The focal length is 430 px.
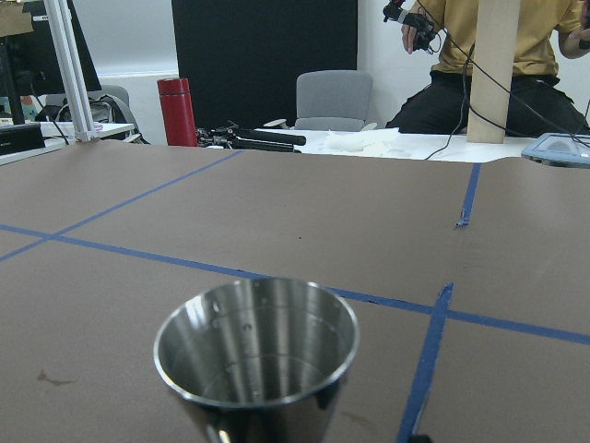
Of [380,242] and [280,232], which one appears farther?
[280,232]

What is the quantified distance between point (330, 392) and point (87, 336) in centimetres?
25.8

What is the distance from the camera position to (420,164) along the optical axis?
2.104ft

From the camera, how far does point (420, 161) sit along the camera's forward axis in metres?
0.65

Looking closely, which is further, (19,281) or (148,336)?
(19,281)

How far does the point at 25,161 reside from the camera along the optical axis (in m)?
0.81

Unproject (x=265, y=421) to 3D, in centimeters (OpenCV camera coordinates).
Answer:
(-0.6, 4.0, 8.7)

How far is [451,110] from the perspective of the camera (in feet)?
4.61

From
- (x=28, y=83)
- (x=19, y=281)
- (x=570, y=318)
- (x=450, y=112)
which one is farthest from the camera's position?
(x=28, y=83)

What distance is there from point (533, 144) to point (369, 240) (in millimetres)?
800

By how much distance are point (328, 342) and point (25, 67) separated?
1876mm

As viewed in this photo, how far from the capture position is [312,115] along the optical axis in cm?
239.0

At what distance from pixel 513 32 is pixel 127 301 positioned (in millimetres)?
1115

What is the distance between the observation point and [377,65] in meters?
2.41

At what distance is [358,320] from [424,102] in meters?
1.28

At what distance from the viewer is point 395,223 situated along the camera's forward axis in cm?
44.8

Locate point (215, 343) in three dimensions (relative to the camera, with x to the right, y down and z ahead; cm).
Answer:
(-2.3, 3.4, 12.3)

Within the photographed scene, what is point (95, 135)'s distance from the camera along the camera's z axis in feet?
3.04

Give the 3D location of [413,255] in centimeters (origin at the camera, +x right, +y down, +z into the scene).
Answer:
(10.5, 2.8, 38.2)

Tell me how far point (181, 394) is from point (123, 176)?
64.0 centimetres

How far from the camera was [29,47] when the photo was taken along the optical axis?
154.8 centimetres

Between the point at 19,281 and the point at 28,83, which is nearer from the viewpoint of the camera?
the point at 19,281

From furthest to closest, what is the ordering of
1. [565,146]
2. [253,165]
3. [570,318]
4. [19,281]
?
[565,146], [253,165], [19,281], [570,318]
